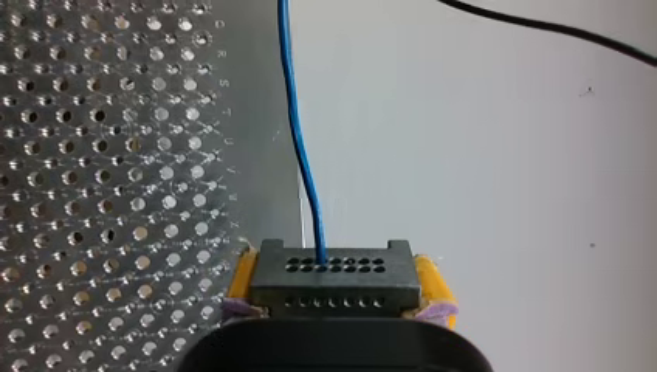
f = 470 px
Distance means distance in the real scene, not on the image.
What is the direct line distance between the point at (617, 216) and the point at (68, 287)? around 131.7 cm
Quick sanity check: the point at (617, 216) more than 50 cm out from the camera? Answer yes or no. yes
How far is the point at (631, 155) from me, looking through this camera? around 124.1 cm
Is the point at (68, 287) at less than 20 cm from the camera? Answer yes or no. no
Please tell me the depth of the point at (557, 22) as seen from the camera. around 117.9 cm
